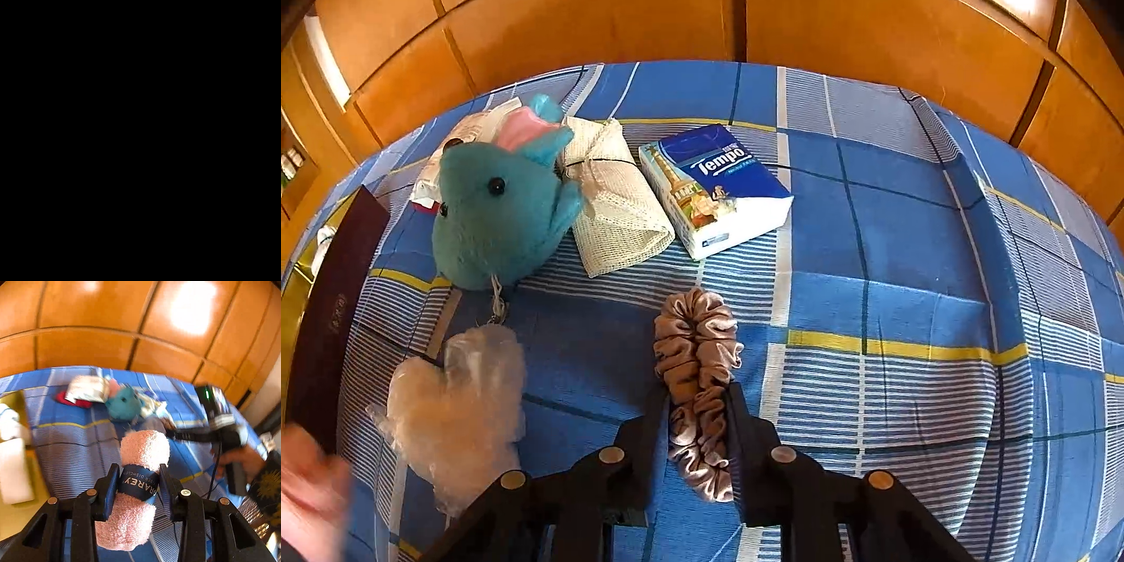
What's the depth of the white packet near (87, 389) in this frame, in centimeters?
Answer: 27.3 centimeters.
Determine the additional camera distance of point (154, 414) over point (165, 518). I need it in centimeters.
Answer: 18.6 centimeters.
the depth at point (65, 339), in centimeters?
Answer: 34.9 centimeters.
